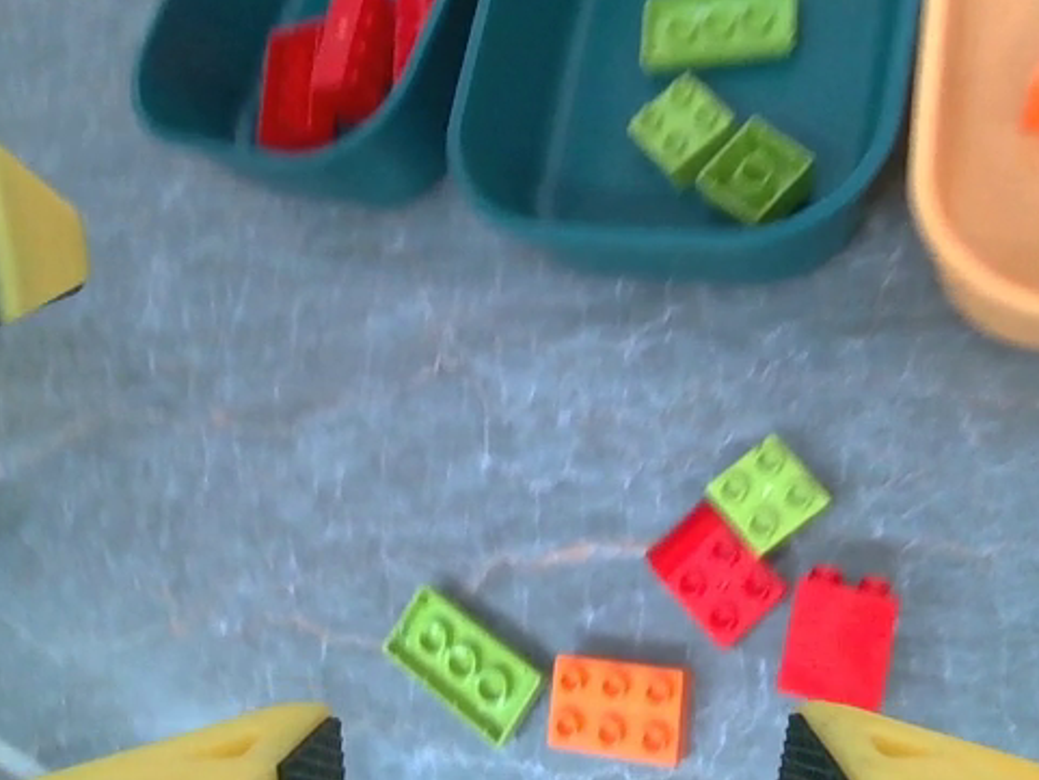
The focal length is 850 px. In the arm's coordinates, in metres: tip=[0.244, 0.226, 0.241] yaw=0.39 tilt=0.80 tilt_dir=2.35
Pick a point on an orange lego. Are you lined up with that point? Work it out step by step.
Orange lego: at (614, 709)
Where the gripper would land if it went straight down: (781, 687)
Offset right in the picture ≈ -0.060 m
Offset up in the picture ≈ -0.009 m
Picture right, in the arm's axes = (cos(yaw), sin(yaw)) = (cos(0.39), sin(0.39)) = (0.925, 0.380)
Picture up, in the arm's axes = (-sin(yaw), cos(yaw)) = (-0.380, 0.925)
Move = offset right · picture right + offset up · picture up = -0.060 · (0.925, 0.380) + (-0.009) · (-0.380, 0.925) = (-0.052, -0.031) m
New position = tip + move = (0.244, 0.226) + (-0.052, -0.031) = (0.192, 0.195) m
Distance to move = √((-0.052)² + (-0.031)²) = 0.061 m
Lined up (within 0.02 m)? 0.061 ≥ 0.02, so no
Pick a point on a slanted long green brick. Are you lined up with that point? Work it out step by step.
Slanted long green brick: at (733, 20)
Where the gripper would land if it went straight down: (781, 687)
Offset right in the picture ≈ -0.001 m
Offset up in the picture ≈ 0.268 m
Picture right, in the arm's axes = (cos(yaw), sin(yaw)) = (cos(0.39), sin(0.39)) = (0.925, 0.380)
Picture up, in the arm's axes = (-sin(yaw), cos(yaw)) = (-0.380, 0.925)
Move = offset right · picture right + offset up · picture up = -0.001 · (0.925, 0.380) + 0.268 · (-0.380, 0.925) = (-0.103, 0.248) m
New position = tip + move = (0.244, 0.226) + (-0.103, 0.248) = (0.141, 0.474) m
Distance to move = √((-0.103)² + 0.248²) = 0.269 m
Lined up (within 0.02 m)? 0.269 ≥ 0.02, so no
